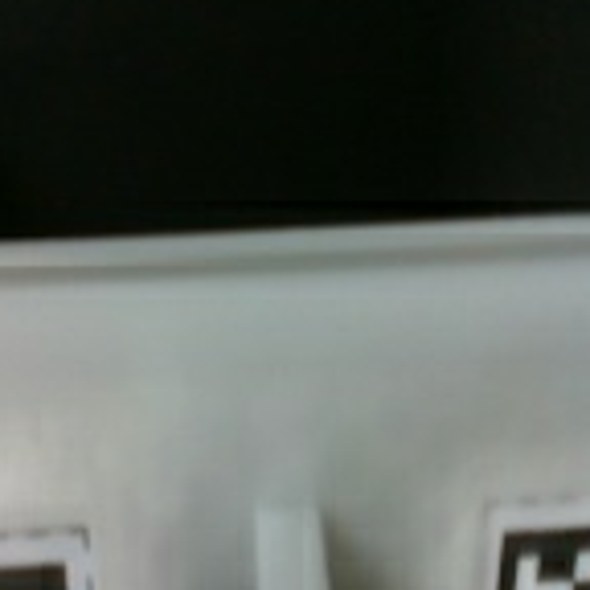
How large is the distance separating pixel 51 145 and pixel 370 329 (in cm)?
8.3

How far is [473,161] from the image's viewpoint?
0.14 metres

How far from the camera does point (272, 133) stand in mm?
132

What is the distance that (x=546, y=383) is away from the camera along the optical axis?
0.07m

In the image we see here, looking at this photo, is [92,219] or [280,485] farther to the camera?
[92,219]

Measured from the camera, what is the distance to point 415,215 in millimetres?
139

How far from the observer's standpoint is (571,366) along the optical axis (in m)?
0.07

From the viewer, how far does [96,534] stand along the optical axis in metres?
0.07

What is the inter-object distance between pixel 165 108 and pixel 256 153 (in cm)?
1.9

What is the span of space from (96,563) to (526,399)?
0.161 ft

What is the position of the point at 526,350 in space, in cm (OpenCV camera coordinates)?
(2.5, 0.3, 7.2)

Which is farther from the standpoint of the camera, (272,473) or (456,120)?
(456,120)

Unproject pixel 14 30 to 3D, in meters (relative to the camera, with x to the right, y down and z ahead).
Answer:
(-0.054, -0.029, 0.122)

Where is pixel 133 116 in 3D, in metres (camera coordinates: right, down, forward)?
(-0.032, -0.020, 0.128)

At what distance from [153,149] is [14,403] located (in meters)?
0.07

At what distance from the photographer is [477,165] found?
0.14m

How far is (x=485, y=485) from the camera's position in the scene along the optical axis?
75mm

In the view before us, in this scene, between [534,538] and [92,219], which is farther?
[92,219]

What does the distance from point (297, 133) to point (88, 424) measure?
0.240ft

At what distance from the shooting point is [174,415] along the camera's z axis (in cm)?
6.9
